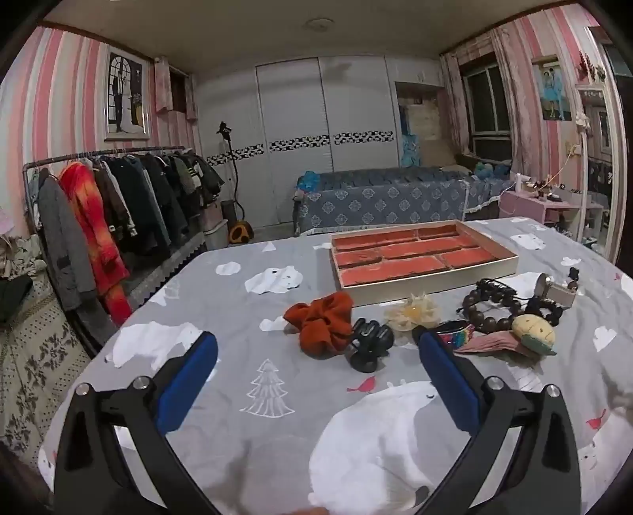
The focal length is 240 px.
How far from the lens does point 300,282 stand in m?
0.43

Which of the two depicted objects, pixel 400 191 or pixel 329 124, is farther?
pixel 329 124

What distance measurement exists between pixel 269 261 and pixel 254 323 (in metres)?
0.22

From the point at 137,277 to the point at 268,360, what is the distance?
1706 millimetres

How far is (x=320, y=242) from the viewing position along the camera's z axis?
0.60 meters

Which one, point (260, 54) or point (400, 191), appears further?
point (260, 54)

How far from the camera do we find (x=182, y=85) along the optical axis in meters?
2.52

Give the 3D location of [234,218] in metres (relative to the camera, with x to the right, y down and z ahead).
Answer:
(-1.141, -0.569, 3.195)

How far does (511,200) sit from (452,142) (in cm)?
222.1

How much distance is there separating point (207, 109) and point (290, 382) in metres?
3.94

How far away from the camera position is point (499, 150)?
2.28 meters

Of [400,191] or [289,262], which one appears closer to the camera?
[289,262]

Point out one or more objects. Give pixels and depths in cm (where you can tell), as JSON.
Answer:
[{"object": "orange scrunchie", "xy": [323, 323], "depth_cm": 25.8}, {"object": "wooden bead bracelet", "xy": [491, 313]}, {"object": "blue sofa", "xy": [380, 198], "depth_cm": 158.3}, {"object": "cream tray", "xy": [435, 283], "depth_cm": 33.4}, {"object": "clothes rack", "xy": [119, 206], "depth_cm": 100.7}, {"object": "cream flower", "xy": [412, 313], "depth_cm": 26.7}]

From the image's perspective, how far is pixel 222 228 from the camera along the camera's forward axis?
9.837 ft

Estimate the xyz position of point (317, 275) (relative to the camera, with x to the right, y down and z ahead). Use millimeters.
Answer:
(2, 28, 447)

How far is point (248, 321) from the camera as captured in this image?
0.34 meters

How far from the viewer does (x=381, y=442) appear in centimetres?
15.3

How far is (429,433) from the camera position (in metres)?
0.15
